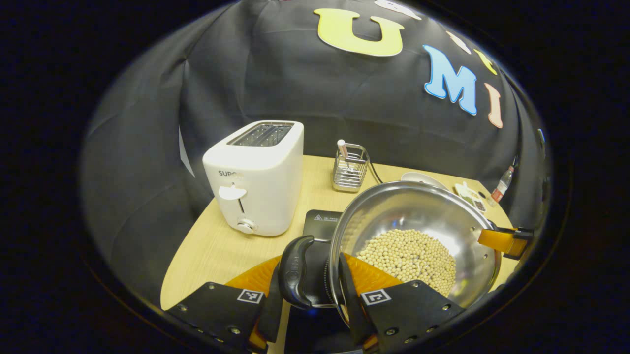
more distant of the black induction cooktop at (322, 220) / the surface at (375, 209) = black induction cooktop at (322, 220)
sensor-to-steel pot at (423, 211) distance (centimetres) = 22.4
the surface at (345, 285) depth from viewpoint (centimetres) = 7.7
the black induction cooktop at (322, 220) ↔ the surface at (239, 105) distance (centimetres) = 50.8
